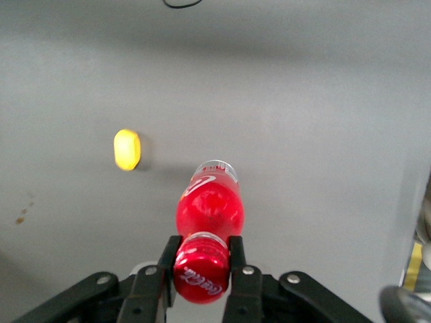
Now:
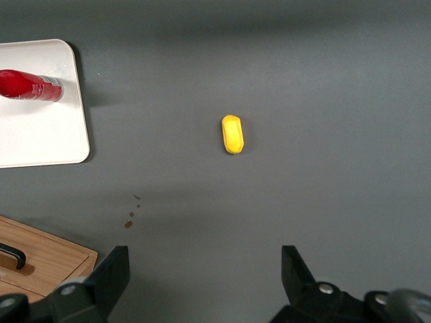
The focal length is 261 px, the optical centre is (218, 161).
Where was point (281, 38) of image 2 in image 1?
[190, 59]
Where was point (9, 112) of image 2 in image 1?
out of view
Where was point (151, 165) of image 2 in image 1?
[48, 165]
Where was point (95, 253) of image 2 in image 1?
out of view
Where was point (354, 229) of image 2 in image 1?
hidden
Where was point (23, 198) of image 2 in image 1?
out of view
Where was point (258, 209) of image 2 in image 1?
[150, 229]
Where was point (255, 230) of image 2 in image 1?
[145, 249]
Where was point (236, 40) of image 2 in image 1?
[144, 53]
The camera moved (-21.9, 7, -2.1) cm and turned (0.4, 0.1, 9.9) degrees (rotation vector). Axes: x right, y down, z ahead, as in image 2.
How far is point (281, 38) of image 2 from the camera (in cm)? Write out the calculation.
Same point in image 1: (190, 59)
Lens distortion: small
Without the rotation = (190, 59) rotated by (-0.4, -0.1, -9.9) degrees = (173, 67)
Disparity in x = 173 - 281 = -108 px
Pixels from centre = 173 - 218 = -45 px
Depth = (focal length × move right - pixels from centre × move ahead) / disparity = (261 × (-21.9) - (-45) × (-2.1)) / (-108) = (-5715.9 - 94.5) / (-108) = -5810.4 / (-108) = 53.8 cm
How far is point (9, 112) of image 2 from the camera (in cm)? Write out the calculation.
Same point in image 1: out of view, so can't triangulate
Depth ≈ 57.7 cm
